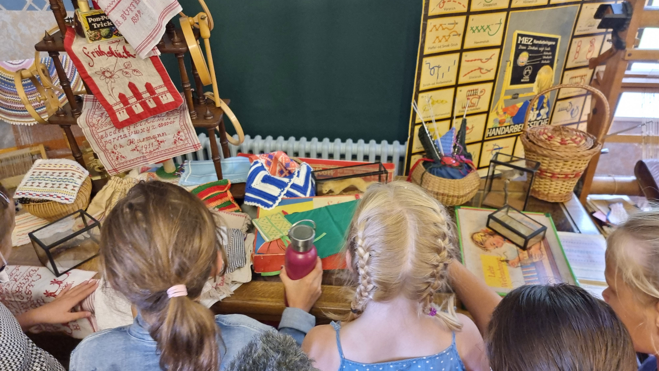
- Distance of the green fabric cloth at 329,225 from camera < 2 m? Reply YES or NO.
= YES.
- Give me the range from the camera to the crocheted blue and white blanket. Use m. A rough figure will do.
= 1.4
- Which is nearer in depth, the spot at pixel 135,74 or the spot at pixel 653,117?
= spot at pixel 135,74
- How far off is the striped towel at 53,181 from whoever took this picture, in m? A rough figure will do.
= 1.4
- I need to know: is the spot at pixel 258,12 nearer the camera than the glass box with metal frame at 67,241 is? Reply YES or NO.
= NO.
- How much distance separates the camera from the spot at pixel 301,282, in m? A rough figure will do.
= 1.1
